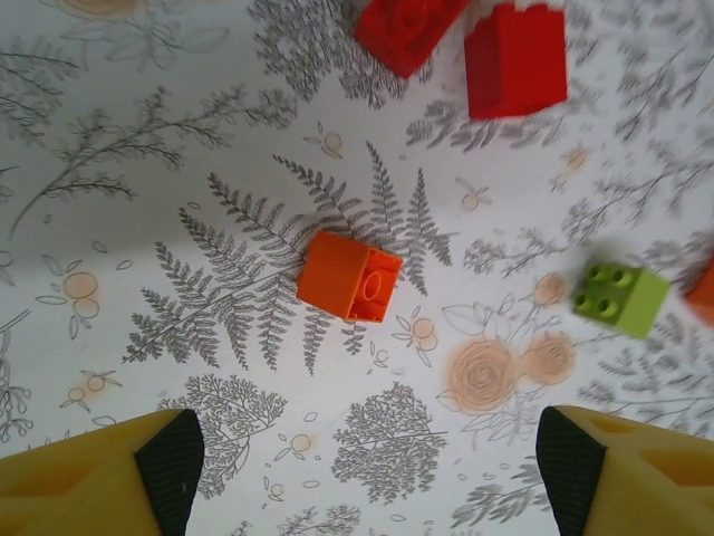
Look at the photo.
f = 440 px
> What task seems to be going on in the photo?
A gripper seems to be getting ready to pick up a toy building block.
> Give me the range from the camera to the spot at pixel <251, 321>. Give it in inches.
It's 7.9 inches away.
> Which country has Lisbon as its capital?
Portugal
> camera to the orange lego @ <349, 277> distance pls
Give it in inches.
Roughly 7.0 inches from the viewpoint.
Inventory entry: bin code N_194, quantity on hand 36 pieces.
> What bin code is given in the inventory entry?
N_194
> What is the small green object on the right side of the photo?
It is a plastic toy brick with round studs.
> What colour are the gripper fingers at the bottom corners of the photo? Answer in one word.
Yellow
